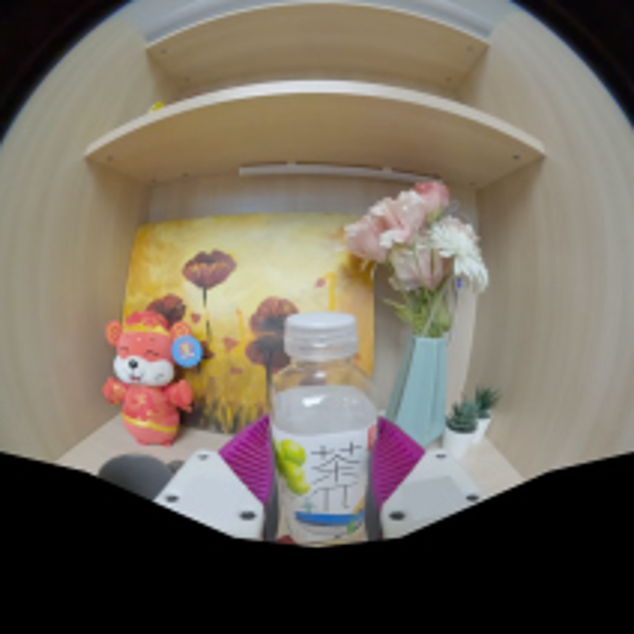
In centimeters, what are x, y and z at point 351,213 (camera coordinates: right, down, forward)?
(6.6, -19.6, 47.0)

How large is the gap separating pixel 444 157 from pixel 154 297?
0.588m

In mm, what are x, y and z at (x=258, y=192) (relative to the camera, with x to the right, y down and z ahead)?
(-117, -247, 472)

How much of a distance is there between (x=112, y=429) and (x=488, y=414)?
0.726 metres

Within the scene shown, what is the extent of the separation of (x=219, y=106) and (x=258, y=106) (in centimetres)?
5.0

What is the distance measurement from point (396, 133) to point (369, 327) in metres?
0.307

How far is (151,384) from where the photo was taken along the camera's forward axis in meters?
0.337

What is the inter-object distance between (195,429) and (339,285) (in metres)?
0.376

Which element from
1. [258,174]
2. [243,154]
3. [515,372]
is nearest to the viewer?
[515,372]

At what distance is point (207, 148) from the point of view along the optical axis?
1.126 feet

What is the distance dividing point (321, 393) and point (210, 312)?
1.221ft

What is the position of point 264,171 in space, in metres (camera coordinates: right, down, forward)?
(-0.100, -0.275, 0.437)

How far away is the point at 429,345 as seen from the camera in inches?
13.58

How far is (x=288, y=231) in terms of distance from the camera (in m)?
0.437

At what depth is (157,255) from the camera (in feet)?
1.469

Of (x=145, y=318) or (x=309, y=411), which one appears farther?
(x=145, y=318)

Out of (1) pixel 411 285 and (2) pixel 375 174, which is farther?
(2) pixel 375 174

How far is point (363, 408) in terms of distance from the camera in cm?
11.3

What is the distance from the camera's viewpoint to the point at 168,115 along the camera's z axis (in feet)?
0.716

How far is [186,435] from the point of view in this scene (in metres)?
0.401

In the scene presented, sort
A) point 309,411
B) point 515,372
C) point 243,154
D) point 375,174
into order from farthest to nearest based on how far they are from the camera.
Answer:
point 375,174 > point 243,154 > point 515,372 > point 309,411

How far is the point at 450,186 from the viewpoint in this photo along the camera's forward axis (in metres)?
0.446

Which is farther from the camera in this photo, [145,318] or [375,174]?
[375,174]
